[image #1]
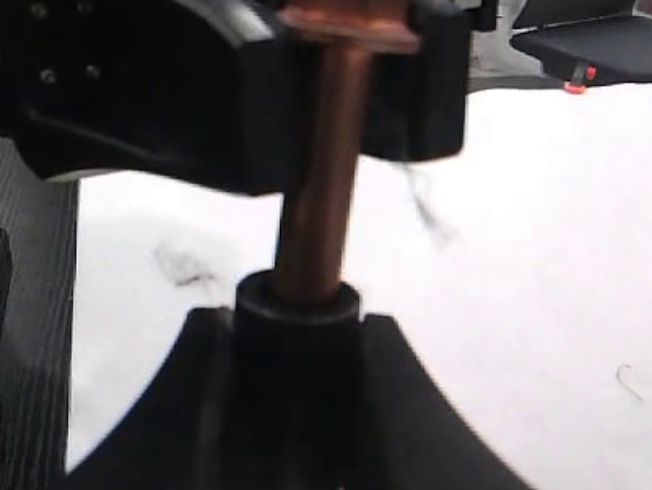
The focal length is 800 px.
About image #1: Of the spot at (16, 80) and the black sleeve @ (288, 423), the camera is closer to the black sleeve @ (288, 423).
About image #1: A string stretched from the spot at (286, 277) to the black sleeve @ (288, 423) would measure 2.0 centimetres.
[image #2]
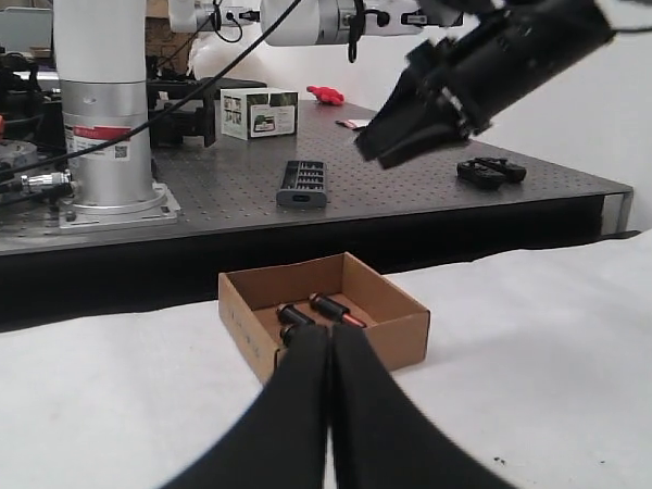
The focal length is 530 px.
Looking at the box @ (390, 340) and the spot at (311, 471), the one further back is the box @ (390, 340).
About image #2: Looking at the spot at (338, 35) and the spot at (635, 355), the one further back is the spot at (338, 35).
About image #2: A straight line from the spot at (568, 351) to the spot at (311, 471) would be 50.4 centimetres long.
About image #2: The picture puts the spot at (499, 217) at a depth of 76.9 centimetres.
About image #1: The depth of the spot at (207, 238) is 49.8 centimetres.
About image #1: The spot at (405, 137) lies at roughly 11.0 centimetres from the camera.
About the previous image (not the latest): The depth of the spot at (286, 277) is 11.4 centimetres.
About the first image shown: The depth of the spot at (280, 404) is 11.2 centimetres.
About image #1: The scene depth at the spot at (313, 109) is 10.0 centimetres.
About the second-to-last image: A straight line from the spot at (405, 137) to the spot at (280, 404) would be 4.1 centimetres long.
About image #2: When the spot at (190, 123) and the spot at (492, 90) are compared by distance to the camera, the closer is the spot at (492, 90).
